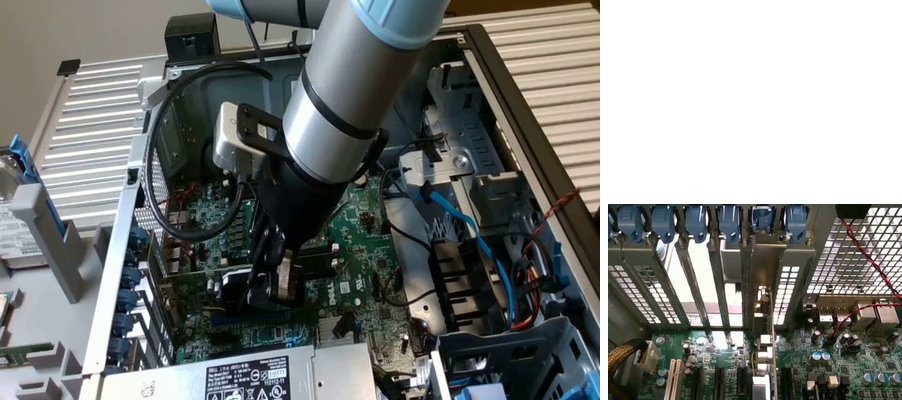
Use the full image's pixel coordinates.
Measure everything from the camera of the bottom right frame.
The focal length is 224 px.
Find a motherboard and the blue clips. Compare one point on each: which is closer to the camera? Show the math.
Motherboard: pixel (858, 374), depth ≈ 20.9 cm
Blue clips: pixel (693, 219), depth ≈ 13.1 cm
Comparison: 13.1 < 20.9
Answer: blue clips
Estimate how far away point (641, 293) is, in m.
0.178
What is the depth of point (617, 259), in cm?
14.5
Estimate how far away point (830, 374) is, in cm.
20.5
